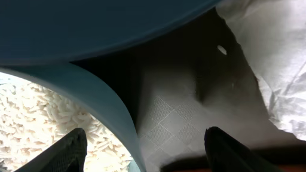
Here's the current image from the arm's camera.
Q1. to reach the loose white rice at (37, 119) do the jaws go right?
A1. nope

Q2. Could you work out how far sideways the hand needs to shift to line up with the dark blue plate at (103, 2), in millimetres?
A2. left by 15 millimetres

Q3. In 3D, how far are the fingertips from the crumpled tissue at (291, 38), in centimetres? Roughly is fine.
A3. 8 centimetres

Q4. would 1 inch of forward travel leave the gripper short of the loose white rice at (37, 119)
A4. nope

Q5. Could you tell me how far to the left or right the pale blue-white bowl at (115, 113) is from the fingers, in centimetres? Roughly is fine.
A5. left by 1 centimetre

